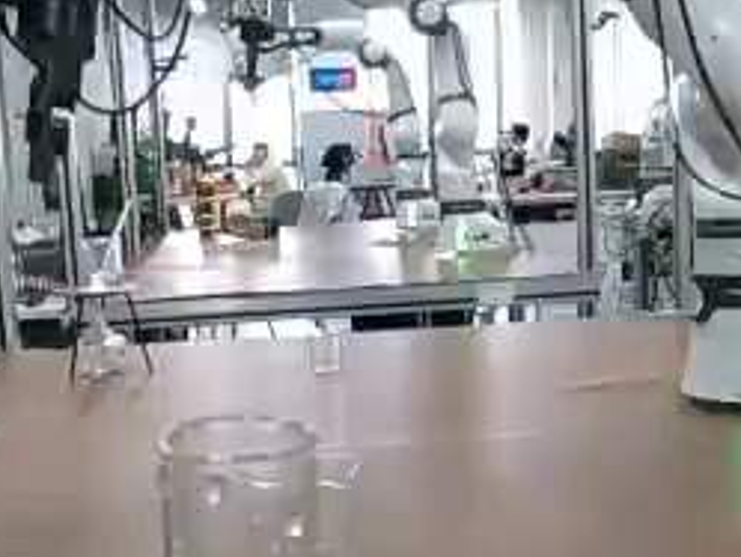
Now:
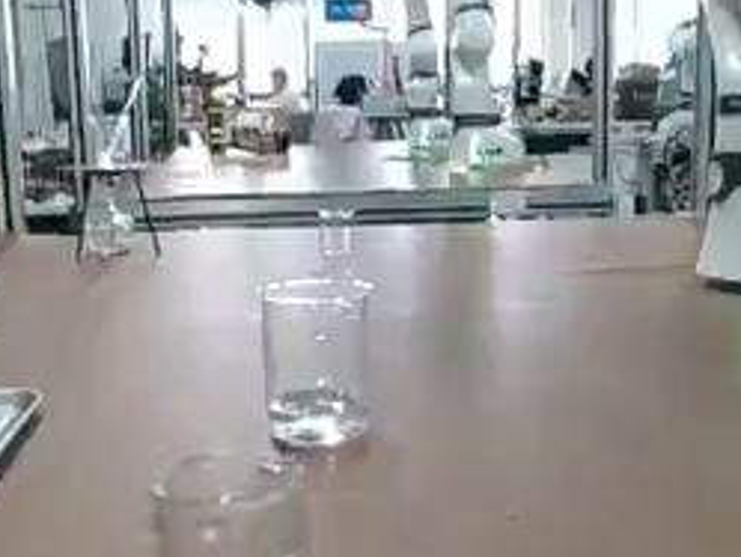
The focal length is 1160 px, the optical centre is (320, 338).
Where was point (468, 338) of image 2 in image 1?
[458, 477]
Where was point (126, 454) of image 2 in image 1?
out of view
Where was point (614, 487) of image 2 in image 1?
out of view
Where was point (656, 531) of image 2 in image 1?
out of view
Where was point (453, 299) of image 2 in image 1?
[443, 427]
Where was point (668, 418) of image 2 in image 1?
out of view
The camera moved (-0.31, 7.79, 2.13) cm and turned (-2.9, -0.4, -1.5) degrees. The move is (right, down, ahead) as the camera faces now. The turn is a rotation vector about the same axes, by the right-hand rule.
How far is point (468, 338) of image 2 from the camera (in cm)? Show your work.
Match in image 1: (458, 477)
Lens distortion: small
Corrected for the turn = (458, 477) rotated by (2.9, 0.4, 1.5) degrees = (463, 421)
Shift in y = 421 - 338 = 83 px
Pixels from centre = 421 - 338 = 83 px
Depth = (focal length × move down - pixels from centre × move ahead) / shift = (1160 × 7.79 - 83 × 2.13) / 83 = (9036.4 - 176.79) / 83 = 8859.61 / 83 = 106.7 cm
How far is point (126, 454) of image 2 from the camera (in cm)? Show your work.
Match in image 1: out of view, so can't triangulate
Estimated depth ≈ 74.3 cm
